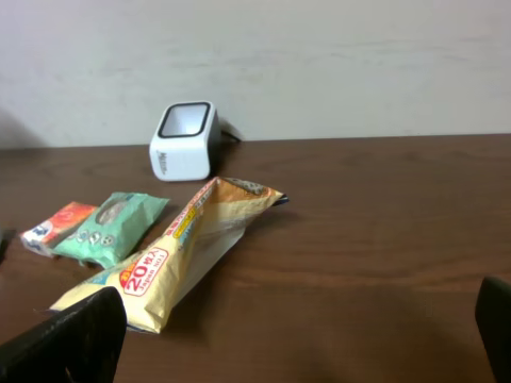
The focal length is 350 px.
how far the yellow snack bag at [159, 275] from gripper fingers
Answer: 183 millimetres.
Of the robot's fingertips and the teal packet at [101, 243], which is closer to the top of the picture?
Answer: The teal packet at [101, 243].
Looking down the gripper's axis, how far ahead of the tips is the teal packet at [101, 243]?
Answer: 227 millimetres.
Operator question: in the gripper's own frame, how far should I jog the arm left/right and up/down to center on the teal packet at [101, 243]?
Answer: 200 millimetres left; 127 millimetres down.
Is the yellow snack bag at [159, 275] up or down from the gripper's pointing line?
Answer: Down.
